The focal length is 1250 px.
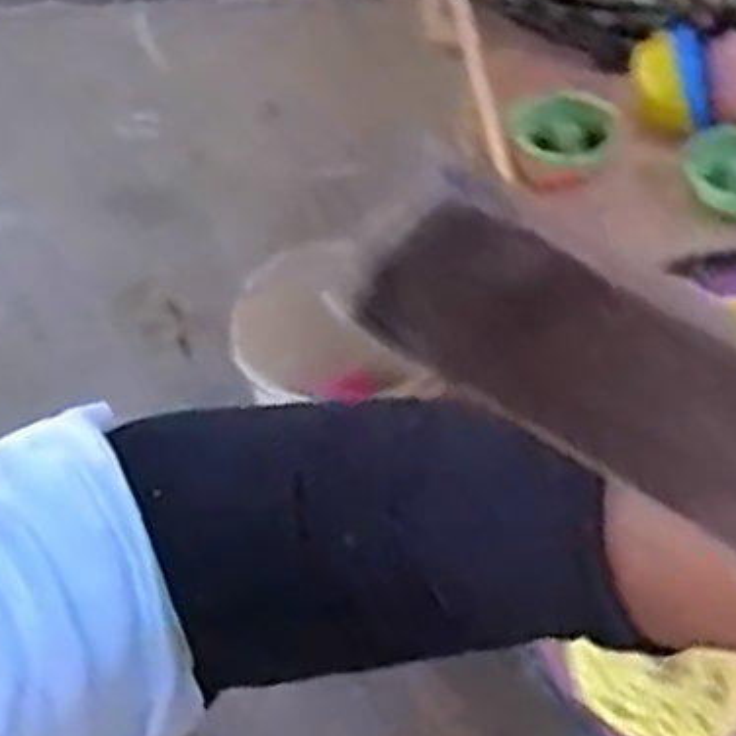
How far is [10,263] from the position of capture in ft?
4.61

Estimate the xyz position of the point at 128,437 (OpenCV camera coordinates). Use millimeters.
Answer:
(-73, 21, 381)

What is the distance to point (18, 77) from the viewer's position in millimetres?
1281

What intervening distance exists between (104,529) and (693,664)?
29.1cm

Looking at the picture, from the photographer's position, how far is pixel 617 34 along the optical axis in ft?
2.73

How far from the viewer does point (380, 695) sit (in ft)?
4.84

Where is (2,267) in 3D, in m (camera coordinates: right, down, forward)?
(-0.415, -0.115, 1.410)

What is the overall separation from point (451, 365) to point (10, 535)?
0.22 m

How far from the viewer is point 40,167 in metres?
1.34

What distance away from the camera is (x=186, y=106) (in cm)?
128.5

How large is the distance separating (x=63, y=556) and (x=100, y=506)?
0.02 m

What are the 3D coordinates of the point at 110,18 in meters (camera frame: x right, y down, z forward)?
(-0.258, -0.350, 1.235)

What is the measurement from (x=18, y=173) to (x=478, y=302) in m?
1.30

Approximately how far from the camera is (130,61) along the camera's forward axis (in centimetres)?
126.1

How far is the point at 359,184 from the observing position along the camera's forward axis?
130.5 centimetres

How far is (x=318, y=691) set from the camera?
147.0 cm

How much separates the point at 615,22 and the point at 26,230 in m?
0.79
